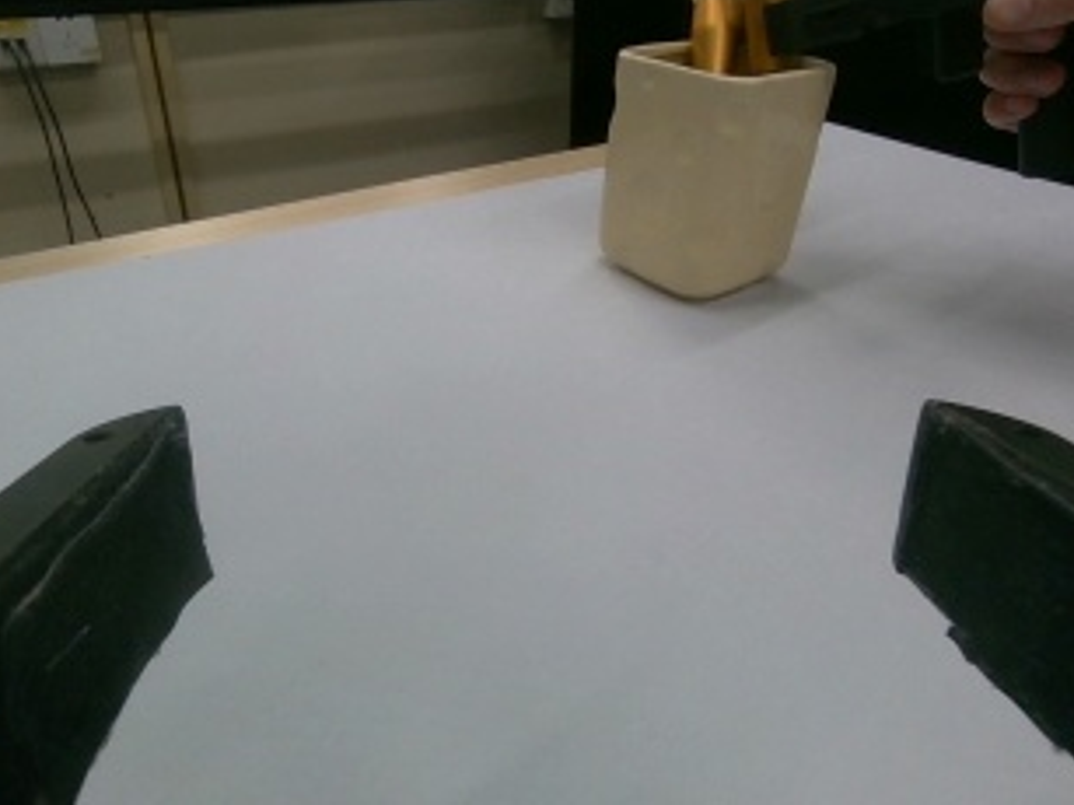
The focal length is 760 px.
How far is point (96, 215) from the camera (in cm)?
138.6
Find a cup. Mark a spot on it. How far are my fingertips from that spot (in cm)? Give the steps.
Where the fingertips would meet: pixel (537, 436), depth ≈ 11.4 cm
Cup: pixel (711, 166), depth ≈ 33.8 cm
Forward = object depth - fingertip depth = 33.8 - 11.4 = 22.4 cm
Right of the fingertips ≈ 9.7 cm
Down from the fingertips ≈ -10.6 cm
Total distance = sqrt(forward^2 + right^2 + down^2) = sqrt(22.4^2 + 9.7^2 + (-10.6)^2) = 26.6 cm
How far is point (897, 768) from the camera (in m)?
0.181
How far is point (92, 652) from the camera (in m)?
0.071
